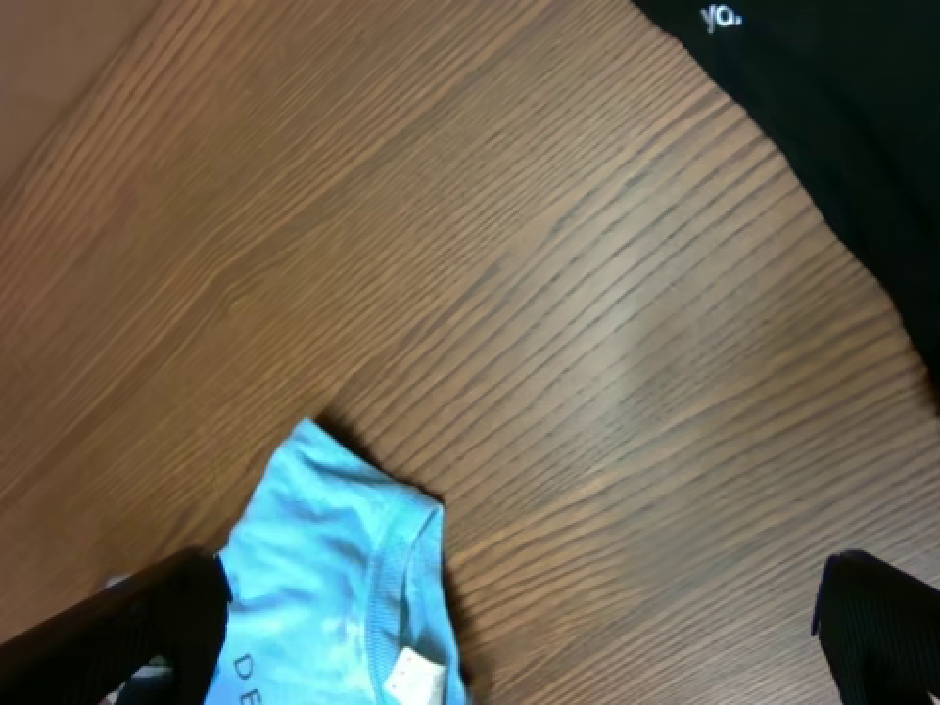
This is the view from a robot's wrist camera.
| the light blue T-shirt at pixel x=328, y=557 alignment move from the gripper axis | 110 mm left; 183 mm down |
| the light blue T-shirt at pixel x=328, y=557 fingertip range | 294 mm |
